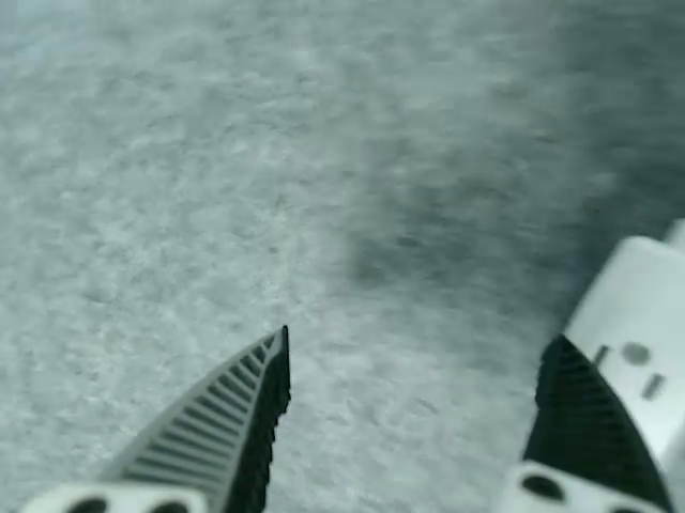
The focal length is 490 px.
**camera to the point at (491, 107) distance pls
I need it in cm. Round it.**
Around 14 cm

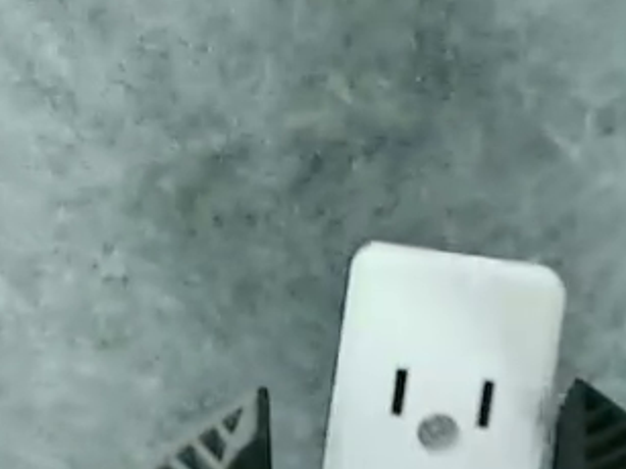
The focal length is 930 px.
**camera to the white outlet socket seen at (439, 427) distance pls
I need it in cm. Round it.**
Around 12 cm

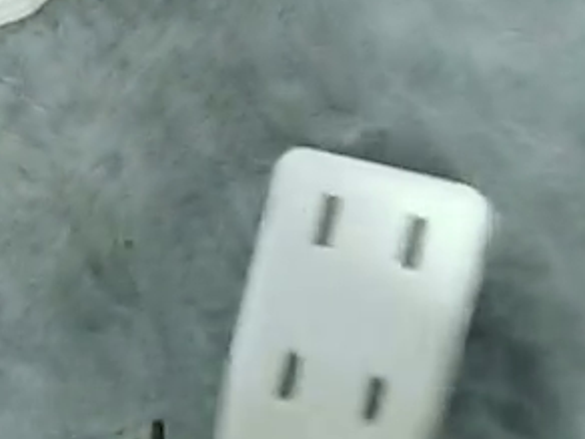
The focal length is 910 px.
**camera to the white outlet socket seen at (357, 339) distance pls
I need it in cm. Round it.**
Around 13 cm

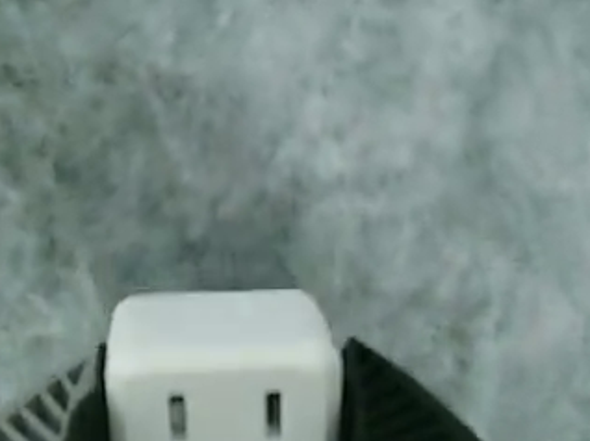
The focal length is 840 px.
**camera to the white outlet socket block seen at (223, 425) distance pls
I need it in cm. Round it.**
Around 11 cm

